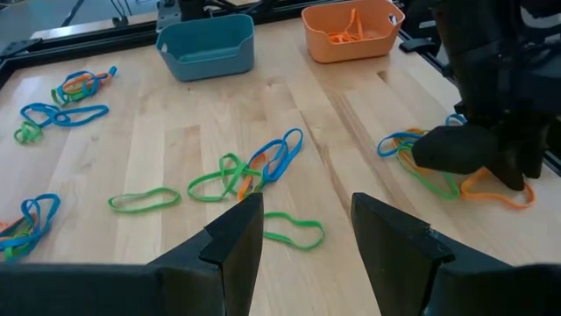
For the glossy teal basket at pixel (205, 46), the width is six inches.
Relative to the camera, the glossy teal basket at pixel (205, 46) sits at a depth of twenty inches.
The orange basket at pixel (351, 27) is at a depth of twenty inches.
